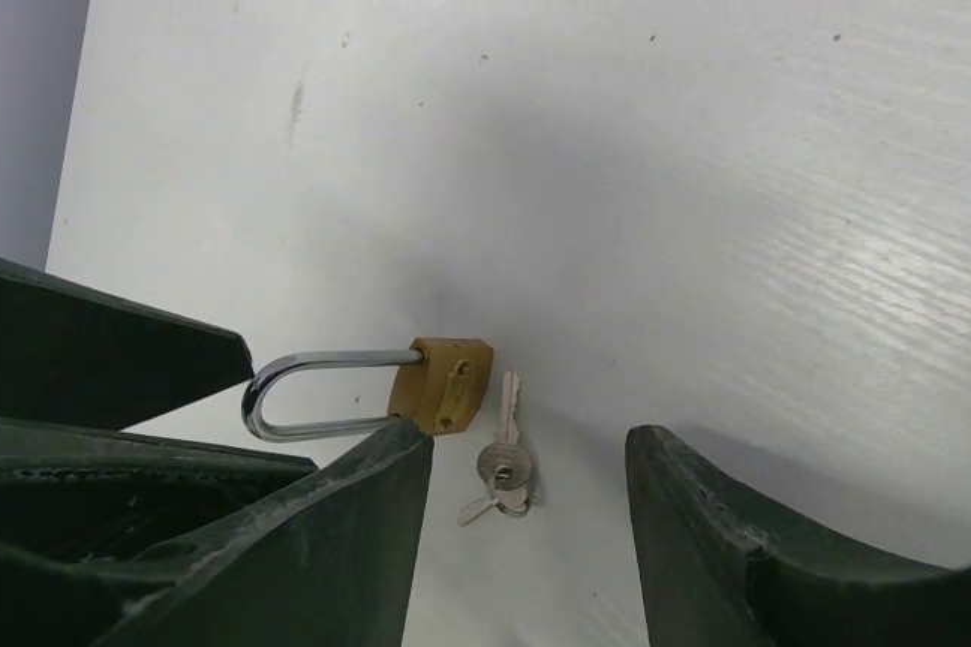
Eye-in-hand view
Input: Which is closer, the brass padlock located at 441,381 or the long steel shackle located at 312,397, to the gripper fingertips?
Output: The brass padlock, it's closer.
